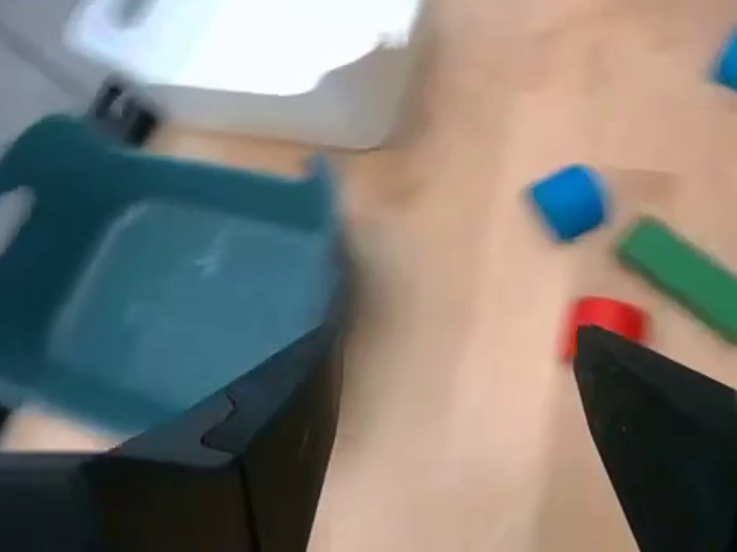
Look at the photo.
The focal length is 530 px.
To bring the small red block near [606, 313] and the gripper together by moving only the small red block near [606, 313], which way should it go in the camera view: right or left? Answer: Left.
The small red block near [606, 313] sits toward which compass direction, east or west, if this photo was taken with the camera level and looking north? Answer: East.
